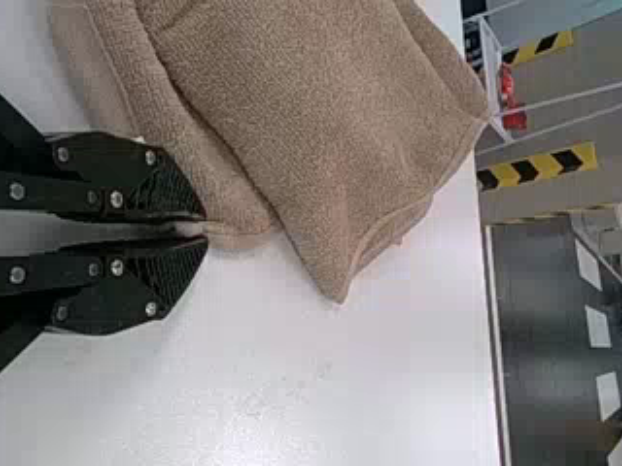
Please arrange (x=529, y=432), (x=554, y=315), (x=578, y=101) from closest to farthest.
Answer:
(x=578, y=101), (x=529, y=432), (x=554, y=315)

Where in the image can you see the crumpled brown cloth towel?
[311,117]

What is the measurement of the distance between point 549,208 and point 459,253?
2.401 m

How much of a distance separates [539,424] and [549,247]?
69.47 inches

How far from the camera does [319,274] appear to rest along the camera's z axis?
246 mm

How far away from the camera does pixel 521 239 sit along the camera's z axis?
10.836 feet

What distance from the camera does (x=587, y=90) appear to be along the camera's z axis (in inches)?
74.00

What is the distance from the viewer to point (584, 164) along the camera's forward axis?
185.1 centimetres

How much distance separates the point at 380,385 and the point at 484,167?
2.124 meters

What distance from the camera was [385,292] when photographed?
305mm

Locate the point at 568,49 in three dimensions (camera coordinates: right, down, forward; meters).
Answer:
(1.262, -0.901, 1.987)

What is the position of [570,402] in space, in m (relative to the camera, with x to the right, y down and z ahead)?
(2.283, 1.497, 3.582)

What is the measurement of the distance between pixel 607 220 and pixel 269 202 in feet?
23.080

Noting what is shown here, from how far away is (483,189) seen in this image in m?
2.190

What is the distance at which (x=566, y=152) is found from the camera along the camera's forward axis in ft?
6.228

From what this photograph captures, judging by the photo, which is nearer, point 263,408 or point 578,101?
point 263,408

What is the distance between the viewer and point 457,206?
41.8 centimetres

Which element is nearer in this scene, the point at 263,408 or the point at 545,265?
the point at 263,408
